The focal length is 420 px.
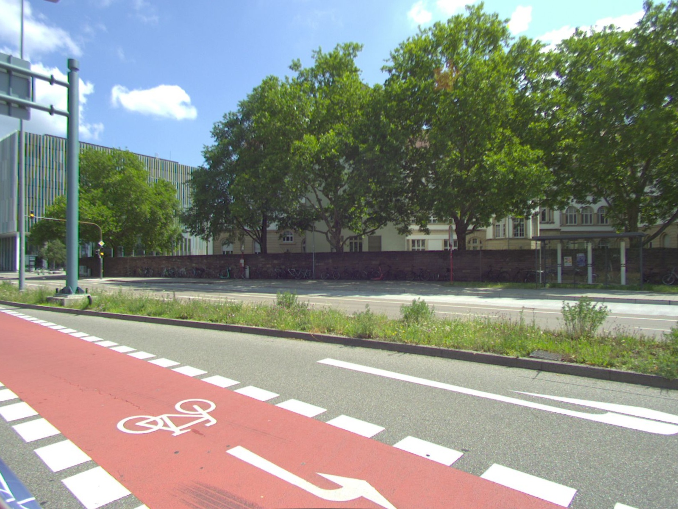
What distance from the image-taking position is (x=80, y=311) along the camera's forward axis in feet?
36.7

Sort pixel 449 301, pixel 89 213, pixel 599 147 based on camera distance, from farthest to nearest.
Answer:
pixel 89 213 > pixel 599 147 > pixel 449 301

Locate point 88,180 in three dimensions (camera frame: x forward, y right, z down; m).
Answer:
(55.67, -33.57, -9.59)

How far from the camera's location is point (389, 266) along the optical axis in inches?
1280

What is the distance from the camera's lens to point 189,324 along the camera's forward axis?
28.9 ft

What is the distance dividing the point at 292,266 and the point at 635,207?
2517 centimetres

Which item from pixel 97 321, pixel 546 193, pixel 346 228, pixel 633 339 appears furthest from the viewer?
pixel 346 228

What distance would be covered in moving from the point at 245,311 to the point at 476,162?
24544mm

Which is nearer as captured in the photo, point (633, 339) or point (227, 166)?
point (633, 339)

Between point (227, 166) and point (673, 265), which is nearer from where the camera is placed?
point (673, 265)

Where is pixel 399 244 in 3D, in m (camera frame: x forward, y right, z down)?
(44.42, 6.32, -1.03)

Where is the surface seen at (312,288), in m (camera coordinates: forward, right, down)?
(26.93, -1.71, 2.13)

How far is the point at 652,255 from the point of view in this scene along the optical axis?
2699cm

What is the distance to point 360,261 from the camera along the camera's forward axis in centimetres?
3352

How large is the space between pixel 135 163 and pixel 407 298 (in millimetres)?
46279

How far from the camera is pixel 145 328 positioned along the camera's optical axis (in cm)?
894

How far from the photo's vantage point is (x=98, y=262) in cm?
5223

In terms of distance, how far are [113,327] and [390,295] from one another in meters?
14.7

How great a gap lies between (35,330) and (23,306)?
17.8ft

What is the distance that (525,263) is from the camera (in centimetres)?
2911

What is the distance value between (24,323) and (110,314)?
6.07ft

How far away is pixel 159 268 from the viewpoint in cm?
4518

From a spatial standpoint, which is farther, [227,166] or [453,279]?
[227,166]
